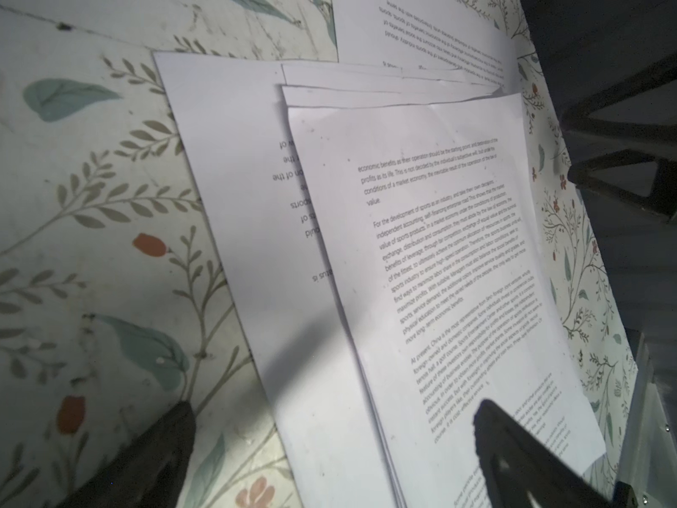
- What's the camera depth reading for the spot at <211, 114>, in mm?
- 109 millimeters.
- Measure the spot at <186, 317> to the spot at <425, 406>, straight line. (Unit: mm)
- 130 millimeters.
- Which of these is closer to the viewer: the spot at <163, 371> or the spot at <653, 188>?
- The spot at <163, 371>.
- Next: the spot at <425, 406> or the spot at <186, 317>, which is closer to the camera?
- The spot at <186, 317>.
